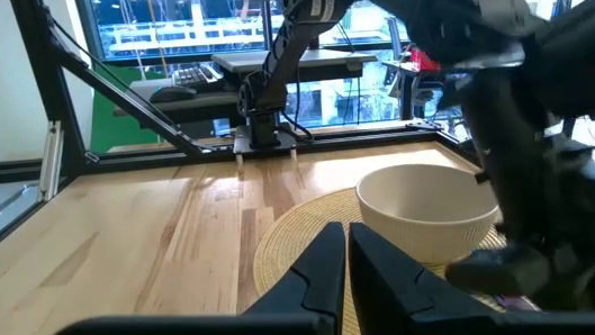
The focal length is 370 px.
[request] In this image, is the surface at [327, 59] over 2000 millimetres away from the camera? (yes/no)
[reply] No.
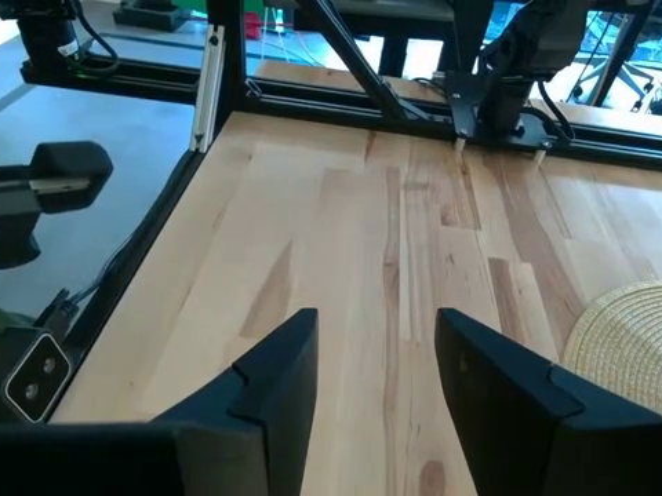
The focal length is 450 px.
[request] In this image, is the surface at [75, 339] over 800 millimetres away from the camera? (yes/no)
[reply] No.
